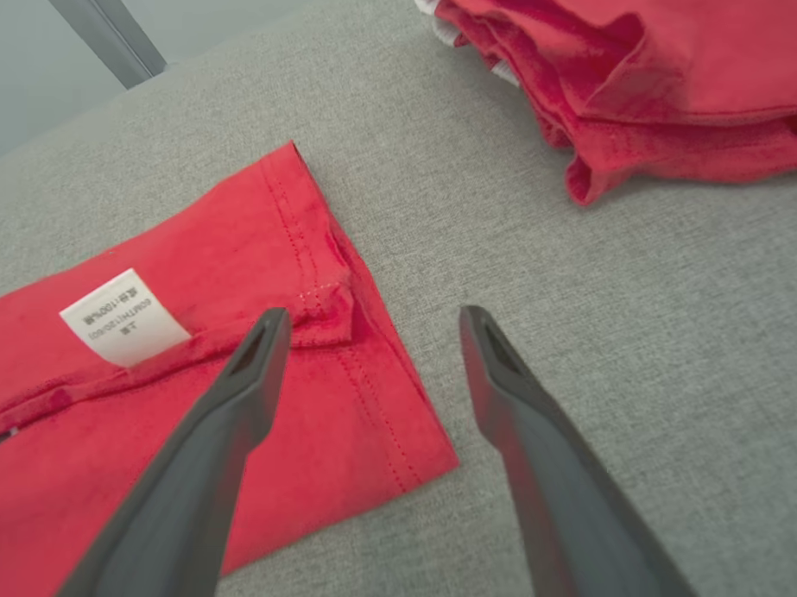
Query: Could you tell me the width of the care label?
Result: 27 millimeters
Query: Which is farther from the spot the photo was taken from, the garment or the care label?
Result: The garment
